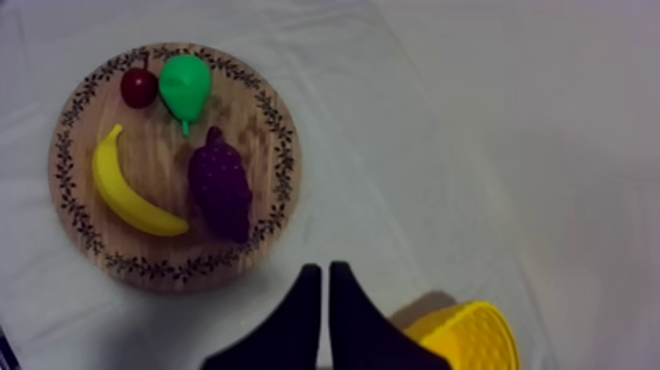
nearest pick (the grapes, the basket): the grapes
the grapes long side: 11.0 cm
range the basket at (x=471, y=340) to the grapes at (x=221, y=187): 38.8 cm
